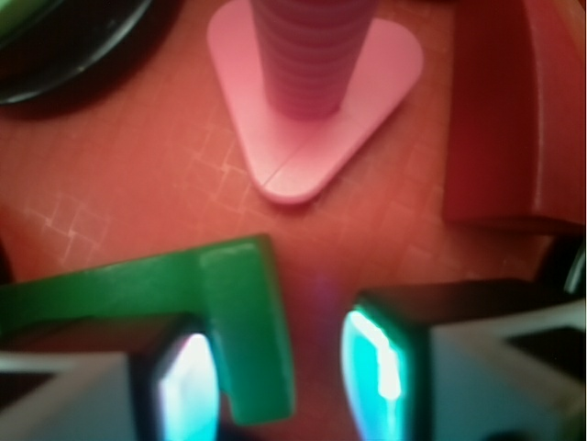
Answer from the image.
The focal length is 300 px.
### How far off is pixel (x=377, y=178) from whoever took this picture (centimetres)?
Approx. 7.6 centimetres

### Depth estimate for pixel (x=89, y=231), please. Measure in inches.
Approx. 3.0 inches

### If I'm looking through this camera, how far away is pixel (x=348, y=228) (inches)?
Approx. 3.0 inches

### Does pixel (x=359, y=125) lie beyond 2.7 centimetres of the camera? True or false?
True

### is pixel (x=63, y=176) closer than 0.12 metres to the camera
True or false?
True

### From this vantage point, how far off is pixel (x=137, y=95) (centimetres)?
Approx. 7.8 centimetres

